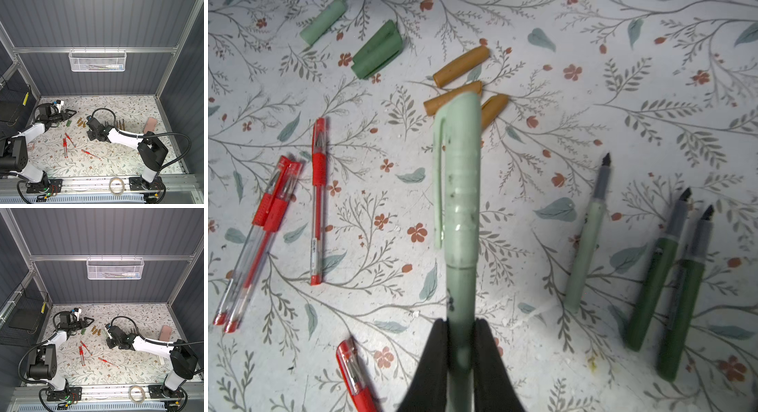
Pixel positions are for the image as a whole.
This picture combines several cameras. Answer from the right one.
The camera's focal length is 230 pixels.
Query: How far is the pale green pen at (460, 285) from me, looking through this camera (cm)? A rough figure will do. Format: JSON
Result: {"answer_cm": 8}
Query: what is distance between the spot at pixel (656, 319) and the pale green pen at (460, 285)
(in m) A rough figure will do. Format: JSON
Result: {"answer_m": 0.18}
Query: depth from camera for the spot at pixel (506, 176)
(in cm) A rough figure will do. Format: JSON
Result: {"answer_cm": 21}
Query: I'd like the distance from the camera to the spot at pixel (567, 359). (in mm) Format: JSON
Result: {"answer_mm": 180}
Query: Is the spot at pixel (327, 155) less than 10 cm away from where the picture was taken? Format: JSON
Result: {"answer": false}
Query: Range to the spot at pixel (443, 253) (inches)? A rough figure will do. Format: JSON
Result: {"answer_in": 8}
